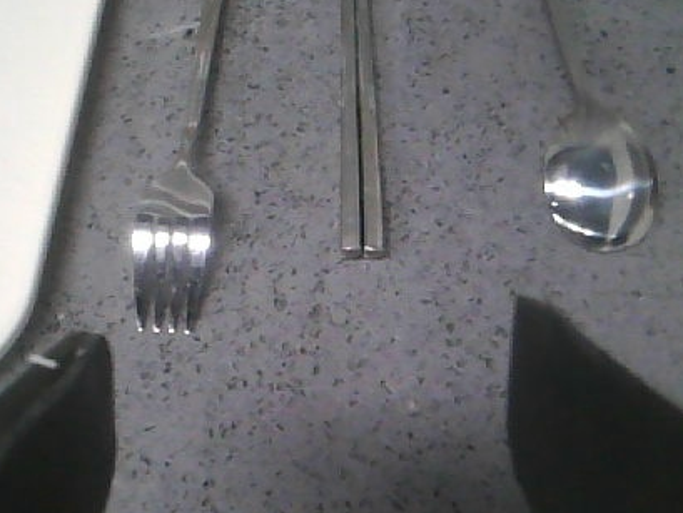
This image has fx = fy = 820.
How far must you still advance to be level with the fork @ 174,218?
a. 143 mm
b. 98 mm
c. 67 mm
a
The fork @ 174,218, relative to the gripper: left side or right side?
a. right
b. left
b
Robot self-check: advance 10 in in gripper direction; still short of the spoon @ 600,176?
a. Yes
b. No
b
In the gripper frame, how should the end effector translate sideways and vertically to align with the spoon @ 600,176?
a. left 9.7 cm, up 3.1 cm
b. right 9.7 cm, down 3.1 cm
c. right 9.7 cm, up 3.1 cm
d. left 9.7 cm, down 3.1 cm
b
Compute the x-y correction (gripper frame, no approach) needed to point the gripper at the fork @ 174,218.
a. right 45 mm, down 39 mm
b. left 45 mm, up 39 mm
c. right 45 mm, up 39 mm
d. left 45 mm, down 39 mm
d
